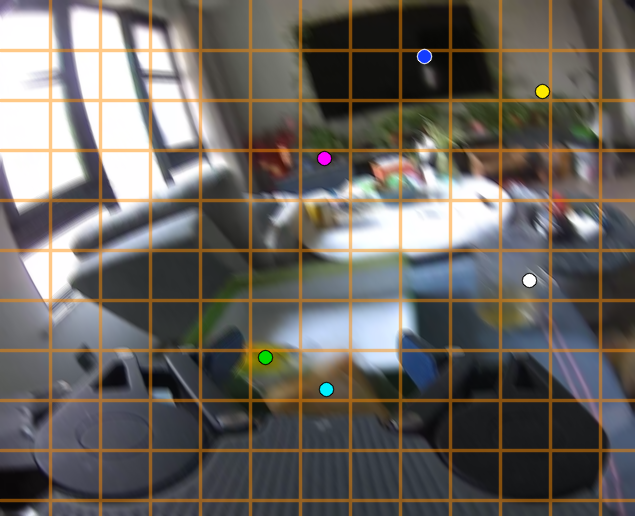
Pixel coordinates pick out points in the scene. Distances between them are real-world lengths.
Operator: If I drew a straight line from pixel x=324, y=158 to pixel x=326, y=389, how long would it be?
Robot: 232.9 cm
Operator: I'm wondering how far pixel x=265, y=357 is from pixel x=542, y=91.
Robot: 315.9 cm
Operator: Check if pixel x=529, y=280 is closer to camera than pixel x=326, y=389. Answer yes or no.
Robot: No
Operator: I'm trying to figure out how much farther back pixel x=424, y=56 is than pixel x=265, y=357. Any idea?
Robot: 159.0 cm
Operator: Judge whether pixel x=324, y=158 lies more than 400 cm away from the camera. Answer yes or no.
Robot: No
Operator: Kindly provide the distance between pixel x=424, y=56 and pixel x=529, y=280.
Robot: 248.3 cm
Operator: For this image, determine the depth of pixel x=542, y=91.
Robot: 183.7 cm
